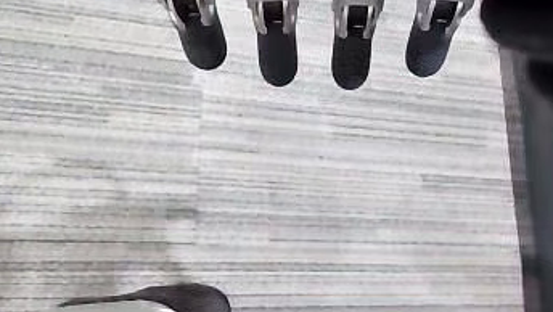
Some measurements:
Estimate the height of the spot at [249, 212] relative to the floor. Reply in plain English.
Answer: It's 0 millimetres up.
